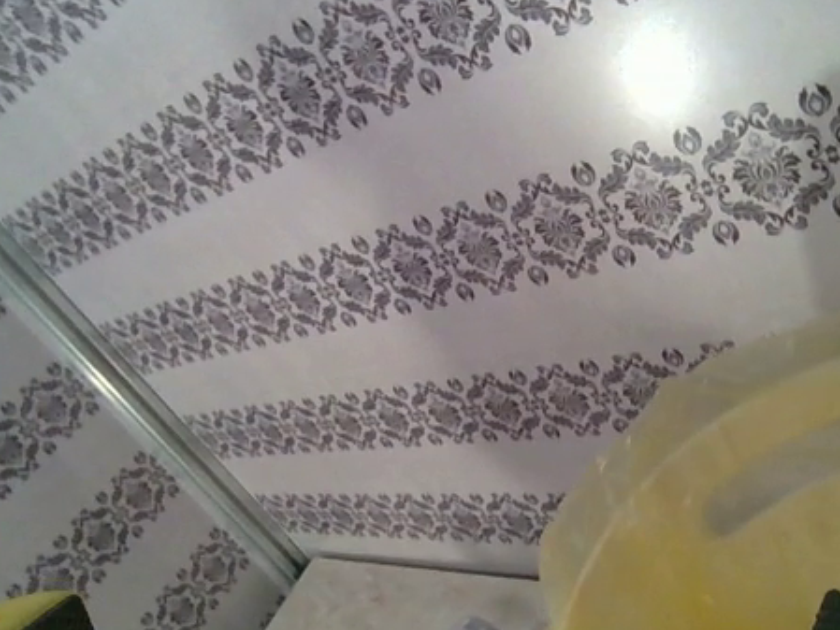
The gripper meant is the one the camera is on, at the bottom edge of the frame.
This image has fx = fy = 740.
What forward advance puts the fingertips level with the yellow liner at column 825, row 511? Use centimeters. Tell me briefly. Around 18.8 cm forward.
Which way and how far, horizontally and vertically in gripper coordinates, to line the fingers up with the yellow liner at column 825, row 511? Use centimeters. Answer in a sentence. Go 16.4 cm to the right and 13.0 cm down.
